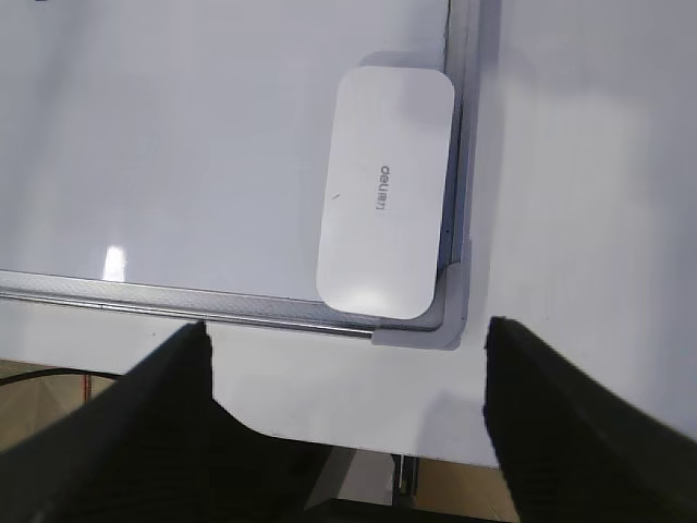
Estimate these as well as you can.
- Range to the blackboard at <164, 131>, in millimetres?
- 330 mm from the camera.
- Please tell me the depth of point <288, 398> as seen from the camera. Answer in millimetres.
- Looks like 318 mm.
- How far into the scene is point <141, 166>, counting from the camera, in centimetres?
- Estimated at 33.0 cm.
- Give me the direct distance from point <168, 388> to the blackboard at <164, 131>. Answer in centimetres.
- I'd say 26.6 cm.
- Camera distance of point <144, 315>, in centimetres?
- Depth: 32.1 cm.
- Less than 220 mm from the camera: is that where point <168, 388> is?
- yep
